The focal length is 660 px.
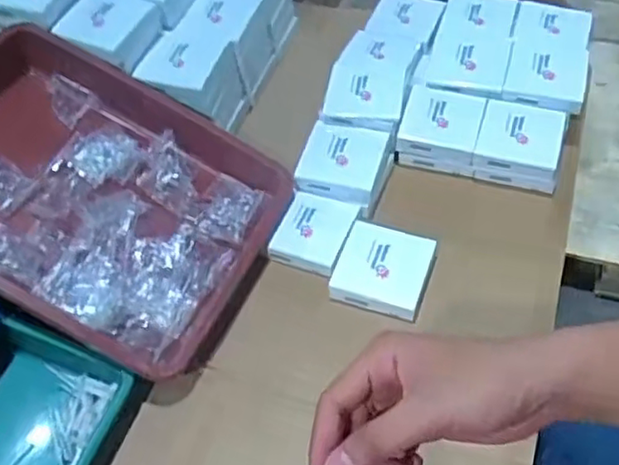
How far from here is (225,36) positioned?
0.73 m

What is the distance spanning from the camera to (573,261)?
1408 mm

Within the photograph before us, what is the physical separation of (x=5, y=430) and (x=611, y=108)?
160.3 cm

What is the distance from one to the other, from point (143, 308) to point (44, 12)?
0.35m

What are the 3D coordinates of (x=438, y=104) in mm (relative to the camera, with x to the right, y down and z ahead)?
(143, -141, 728)

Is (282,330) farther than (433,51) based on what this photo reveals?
No

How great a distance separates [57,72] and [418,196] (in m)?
0.42

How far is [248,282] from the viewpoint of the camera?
670 mm

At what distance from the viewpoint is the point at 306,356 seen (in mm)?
626

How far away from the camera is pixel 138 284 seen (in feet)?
2.08

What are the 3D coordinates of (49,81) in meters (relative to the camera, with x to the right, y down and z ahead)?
(-0.274, -0.159, 0.697)

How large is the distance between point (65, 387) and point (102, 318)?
0.07 meters

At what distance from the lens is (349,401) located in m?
0.38

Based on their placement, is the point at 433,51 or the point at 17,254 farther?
the point at 433,51

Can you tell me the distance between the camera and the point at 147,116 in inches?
27.84

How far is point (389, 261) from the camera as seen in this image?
639 millimetres

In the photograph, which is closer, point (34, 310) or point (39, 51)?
point (34, 310)

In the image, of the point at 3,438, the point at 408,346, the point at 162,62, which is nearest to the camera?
the point at 408,346

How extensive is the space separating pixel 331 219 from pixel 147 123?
22.5 cm

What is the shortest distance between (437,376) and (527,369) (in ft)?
0.16

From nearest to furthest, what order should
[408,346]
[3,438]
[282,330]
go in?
[408,346]
[3,438]
[282,330]

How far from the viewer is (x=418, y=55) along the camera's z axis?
0.78 m

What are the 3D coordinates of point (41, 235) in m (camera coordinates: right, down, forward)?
(-0.253, 0.003, 0.624)
